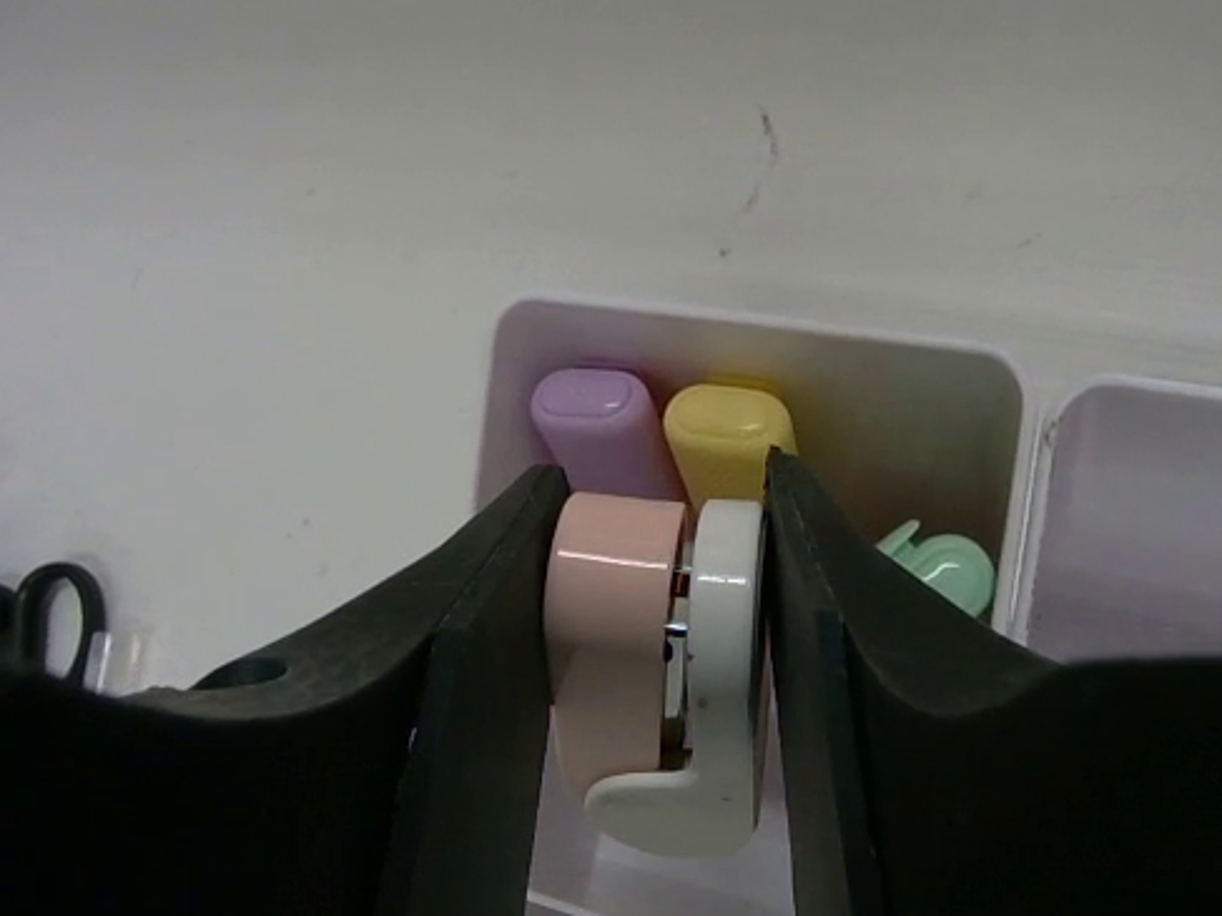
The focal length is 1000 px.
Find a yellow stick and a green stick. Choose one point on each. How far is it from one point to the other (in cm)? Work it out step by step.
Yellow stick: at (728, 427), depth: about 17.6 cm
Green stick: at (944, 568), depth: about 15.7 cm
Gap in the image plane: about 4.0 cm
Depth gap = 17.6 - 15.7 = 1.9 cm
Distance = sqrt(gap in the image plane^2 + depth gap^2) = sqrt(4.0^2 + 1.9^2) = 4.4 cm
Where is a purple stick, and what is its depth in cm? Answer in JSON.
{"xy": [590, 425], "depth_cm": 18.4}
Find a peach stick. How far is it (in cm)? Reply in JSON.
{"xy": [608, 611], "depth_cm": 12.0}
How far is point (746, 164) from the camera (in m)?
0.348
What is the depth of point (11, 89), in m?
0.464
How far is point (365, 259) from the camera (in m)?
0.368
